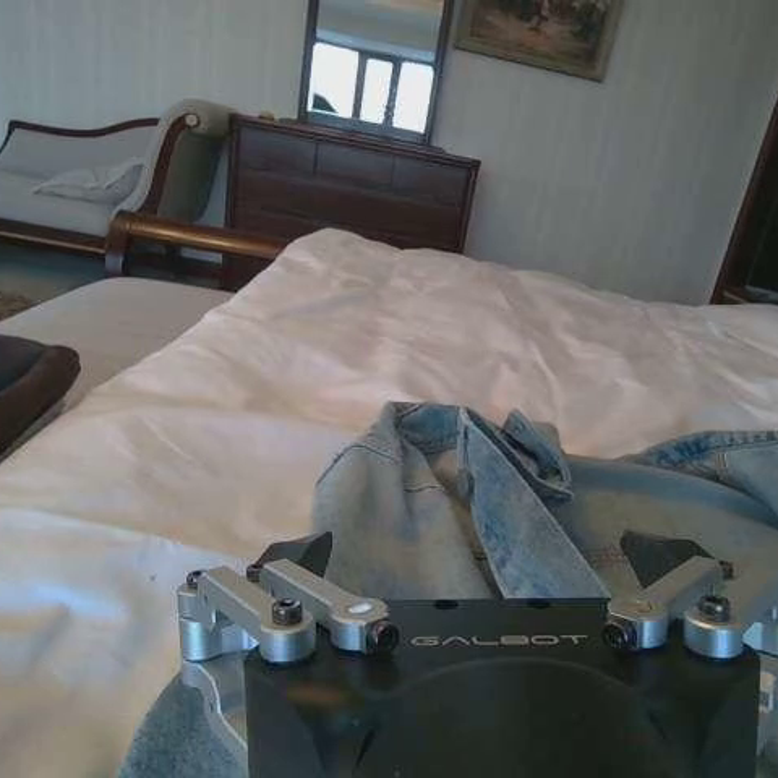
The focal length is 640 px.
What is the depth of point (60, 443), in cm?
41.9
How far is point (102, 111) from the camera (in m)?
3.30
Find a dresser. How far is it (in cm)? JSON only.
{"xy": [303, 179], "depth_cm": 302.0}
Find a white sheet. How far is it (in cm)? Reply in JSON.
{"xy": [188, 462], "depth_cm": 44.1}
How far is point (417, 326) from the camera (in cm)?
96.4
